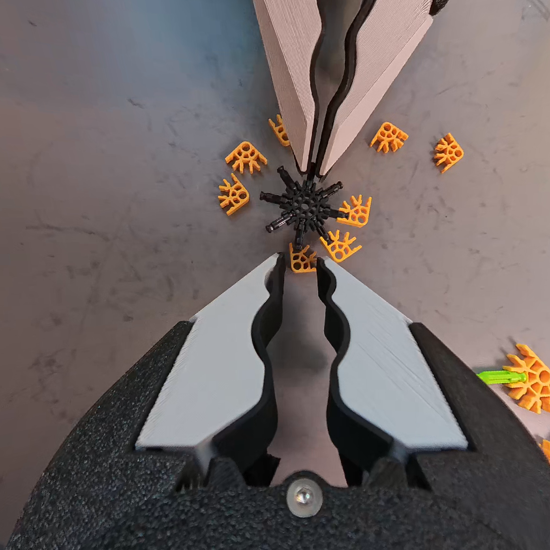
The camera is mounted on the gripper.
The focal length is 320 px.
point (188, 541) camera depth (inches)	2
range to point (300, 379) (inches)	6
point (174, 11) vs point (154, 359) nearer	point (154, 359)
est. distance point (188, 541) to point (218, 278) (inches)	5
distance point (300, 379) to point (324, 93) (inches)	6
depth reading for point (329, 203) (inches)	6
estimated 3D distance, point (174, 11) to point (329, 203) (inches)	5
